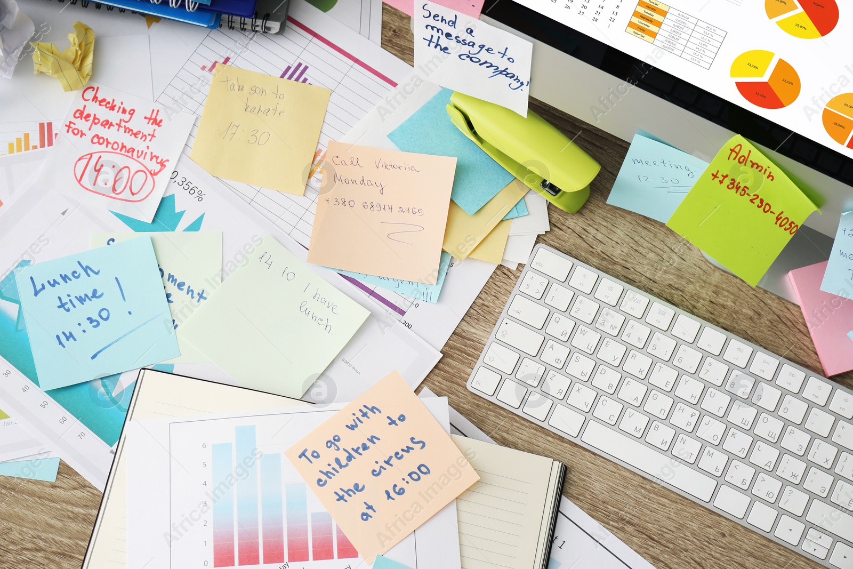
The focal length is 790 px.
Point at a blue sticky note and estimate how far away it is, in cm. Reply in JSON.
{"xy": [96, 313], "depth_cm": 50.5}
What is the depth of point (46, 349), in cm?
50.1
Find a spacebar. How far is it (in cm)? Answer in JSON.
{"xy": [649, 462], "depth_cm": 47.5}
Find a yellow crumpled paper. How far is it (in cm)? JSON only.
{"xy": [67, 59], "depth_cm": 51.5}
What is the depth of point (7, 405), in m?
0.500
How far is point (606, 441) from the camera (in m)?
0.479
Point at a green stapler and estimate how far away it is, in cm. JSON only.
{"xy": [527, 150], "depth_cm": 47.1}
